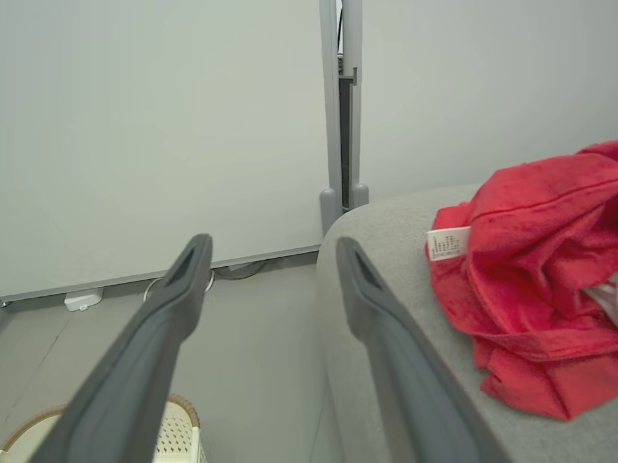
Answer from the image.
1. Please report the distance between the lens and the basket @ (179,435).
Approximately 18.8 in.
2. From the camera's point of view, is the red clothing @ (542,283) or the spot at pixel (198,160) farther away?
The spot at pixel (198,160).
3. I'd like the distance from the camera to the white tag @ (448,243).
Approximately 9.8 in.
4. I need to know which of the spot at pixel (588,361) and the grey seat @ (394,225) is farther from the camera.
The grey seat @ (394,225).
5. Camera distance of the spot at pixel (267,423)?
Approximately 22.0 in.
6. How far from the grey seat @ (394,225) is the white tag @ (448,243)?
Approximately 6.7 in.
